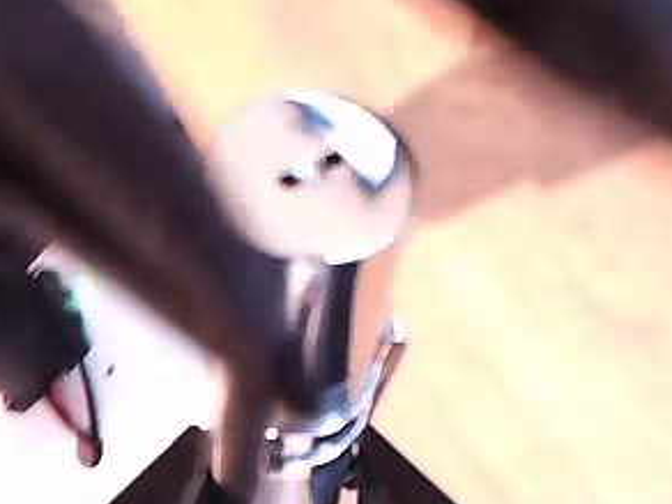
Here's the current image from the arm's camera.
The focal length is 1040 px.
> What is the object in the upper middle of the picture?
It is a round, shiny, silvery disc-shaped end of an object.
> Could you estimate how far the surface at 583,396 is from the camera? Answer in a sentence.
The range from the camera to the surface at 583,396 is 38.5 cm.
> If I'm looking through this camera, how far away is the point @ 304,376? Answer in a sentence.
In this image, the depth of the point @ 304,376 is roughly 9.6 cm.
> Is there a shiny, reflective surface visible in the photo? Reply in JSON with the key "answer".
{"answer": "yes"}
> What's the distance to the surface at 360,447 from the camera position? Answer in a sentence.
In this image, the depth of the surface at 360,447 is roughly 12.1 cm.
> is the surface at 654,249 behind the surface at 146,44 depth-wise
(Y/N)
N
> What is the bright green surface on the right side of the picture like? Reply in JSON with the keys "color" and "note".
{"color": "pale yellow-tan", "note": "The surface on the right is not bright green; it is pale yellow-tan."}
